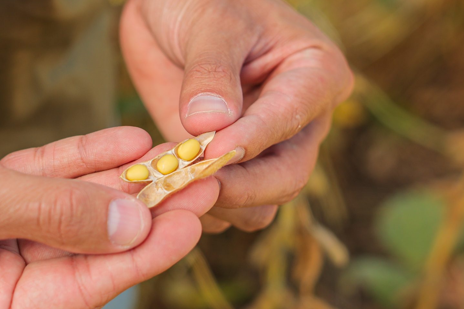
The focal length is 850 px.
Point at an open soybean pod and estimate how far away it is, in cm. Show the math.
Pixel: (181, 179)
Opposite edges: (139, 199), (236, 153)
Span in pixels = sqrt((236 - 139)**2 + (199 - 153)**2) = 107 px
Real span ~ 4.2 cm
Distance = focal length * real span / span in pixels = 850 * 4.2 / 107 = 33.4 cm
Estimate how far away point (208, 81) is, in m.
0.327
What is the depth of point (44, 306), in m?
0.291
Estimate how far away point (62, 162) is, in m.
0.337
